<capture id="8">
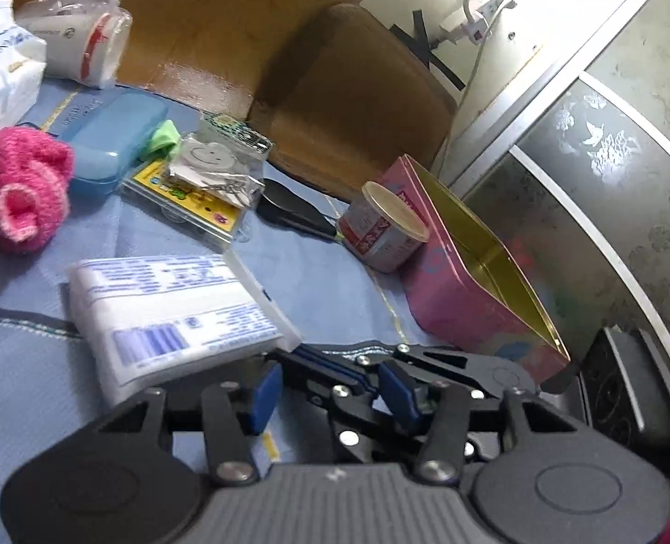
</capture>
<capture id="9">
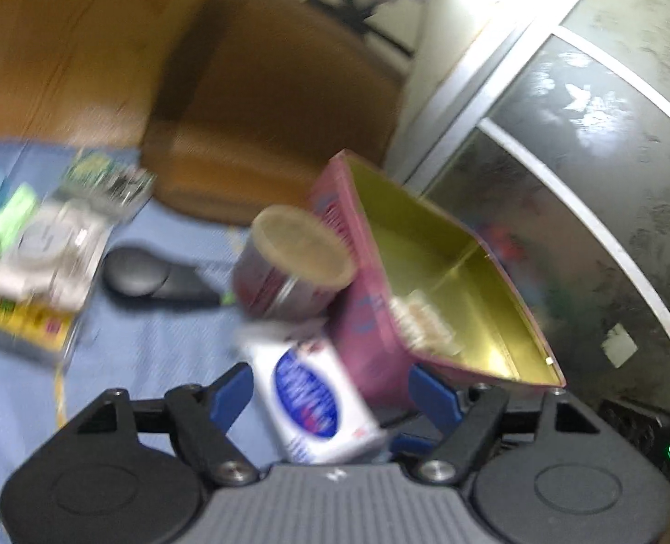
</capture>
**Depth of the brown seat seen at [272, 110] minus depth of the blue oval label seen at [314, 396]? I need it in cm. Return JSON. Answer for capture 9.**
{"result_cm": 20.7}

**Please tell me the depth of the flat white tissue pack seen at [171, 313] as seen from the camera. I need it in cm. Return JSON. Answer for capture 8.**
{"result_cm": 13.0}

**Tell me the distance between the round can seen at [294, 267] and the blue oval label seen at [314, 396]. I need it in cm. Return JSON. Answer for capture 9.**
{"result_cm": 7.9}

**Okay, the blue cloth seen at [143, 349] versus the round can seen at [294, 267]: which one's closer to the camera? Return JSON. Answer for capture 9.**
{"result": "blue cloth"}

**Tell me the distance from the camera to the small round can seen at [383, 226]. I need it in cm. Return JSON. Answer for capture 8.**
{"result_cm": 30.1}

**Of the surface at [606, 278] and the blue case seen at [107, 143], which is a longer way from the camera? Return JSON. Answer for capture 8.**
{"result": "surface at [606, 278]"}

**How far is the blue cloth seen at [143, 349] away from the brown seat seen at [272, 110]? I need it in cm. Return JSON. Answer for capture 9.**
{"result_cm": 34.0}

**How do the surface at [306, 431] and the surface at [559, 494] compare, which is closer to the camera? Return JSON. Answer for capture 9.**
{"result": "surface at [559, 494]"}

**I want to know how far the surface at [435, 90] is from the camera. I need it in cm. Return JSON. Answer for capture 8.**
{"result_cm": 51.8}

